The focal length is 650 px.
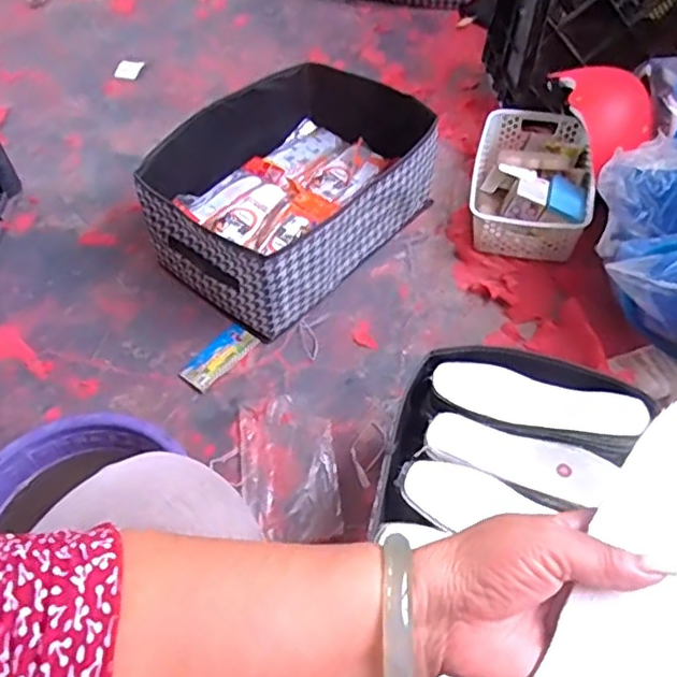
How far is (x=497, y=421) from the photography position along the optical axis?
0.74 m

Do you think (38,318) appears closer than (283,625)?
No

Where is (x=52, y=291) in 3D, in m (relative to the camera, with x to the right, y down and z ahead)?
(-0.483, -0.079, 1.099)

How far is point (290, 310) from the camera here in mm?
976

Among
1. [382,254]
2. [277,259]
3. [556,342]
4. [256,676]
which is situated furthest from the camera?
[382,254]

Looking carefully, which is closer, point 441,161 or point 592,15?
point 592,15

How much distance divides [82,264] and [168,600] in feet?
3.12

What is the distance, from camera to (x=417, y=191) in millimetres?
1107

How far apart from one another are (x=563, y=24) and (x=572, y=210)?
34.1 centimetres

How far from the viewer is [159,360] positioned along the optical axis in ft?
3.30

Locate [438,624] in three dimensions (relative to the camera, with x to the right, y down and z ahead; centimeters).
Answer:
(4.6, 13.0, 29.6)

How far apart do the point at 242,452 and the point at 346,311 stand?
0.934 ft

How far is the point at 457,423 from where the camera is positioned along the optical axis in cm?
72.4

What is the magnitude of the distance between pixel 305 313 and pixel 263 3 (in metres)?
0.98

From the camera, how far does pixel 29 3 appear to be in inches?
65.15

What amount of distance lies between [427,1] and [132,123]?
2.581 feet

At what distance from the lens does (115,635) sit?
279 millimetres

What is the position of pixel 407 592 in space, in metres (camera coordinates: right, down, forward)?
(0.032, 0.116, 0.297)

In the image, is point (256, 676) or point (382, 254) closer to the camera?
point (256, 676)

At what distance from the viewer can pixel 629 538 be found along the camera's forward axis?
12.46 inches

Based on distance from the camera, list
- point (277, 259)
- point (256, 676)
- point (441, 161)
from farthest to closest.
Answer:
point (441, 161)
point (277, 259)
point (256, 676)

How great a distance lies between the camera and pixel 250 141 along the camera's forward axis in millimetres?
1173

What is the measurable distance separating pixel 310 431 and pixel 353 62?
972 millimetres
